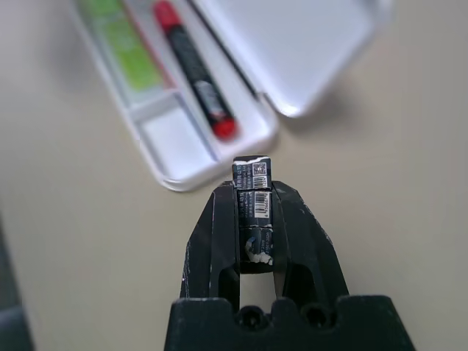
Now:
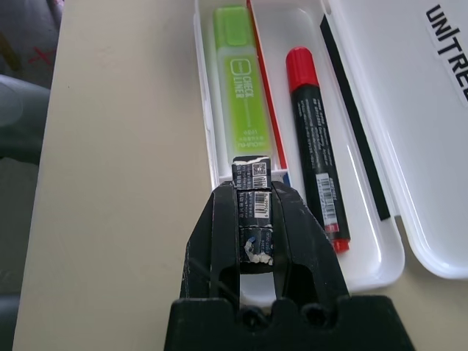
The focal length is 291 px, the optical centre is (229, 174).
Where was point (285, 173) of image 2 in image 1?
[178, 93]
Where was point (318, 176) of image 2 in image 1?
[199, 84]
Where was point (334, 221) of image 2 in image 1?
[220, 110]
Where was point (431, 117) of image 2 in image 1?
[258, 15]
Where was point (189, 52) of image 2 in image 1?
[75, 33]
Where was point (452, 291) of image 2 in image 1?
[320, 131]
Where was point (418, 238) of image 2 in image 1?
[278, 99]
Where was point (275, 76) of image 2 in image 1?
[150, 28]
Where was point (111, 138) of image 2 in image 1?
[36, 118]
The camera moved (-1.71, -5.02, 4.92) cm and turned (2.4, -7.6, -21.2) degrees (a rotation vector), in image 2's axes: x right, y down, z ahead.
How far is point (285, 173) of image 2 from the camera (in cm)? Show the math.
Same point in image 1: (178, 93)
Lens distortion: small
Without the rotation = (178, 93) rotated by (-2.4, 7.6, 21.2) degrees = (246, 101)
Disparity in y = 101 - 173 = -72 px
Pixels from centre = 101 - 174 = -73 px
Depth = (focal length * move down - pixels from centre * move ahead) / disparity = (291 * (-5.02) - (-73) * 4.92) / (-72) = (-1460.82 - (-359.16)) / (-72) = -1101.66 / (-72) = 15.3 cm
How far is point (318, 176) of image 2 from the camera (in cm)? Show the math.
Same point in image 1: (199, 84)
Lens distortion: small
Without the rotation = (199, 84) rotated by (-2.4, 7.6, 21.2) degrees = (269, 99)
Disparity in y = 99 - 176 = -77 px
Pixels from centre = 99 - 174 = -75 px
Depth = (focal length * move down - pixels from centre * move ahead) / disparity = (291 * (-5.02) - (-75) * 4.92) / (-77) = (-1460.82 - (-369)) / (-77) = -1091.82 / (-77) = 14.2 cm
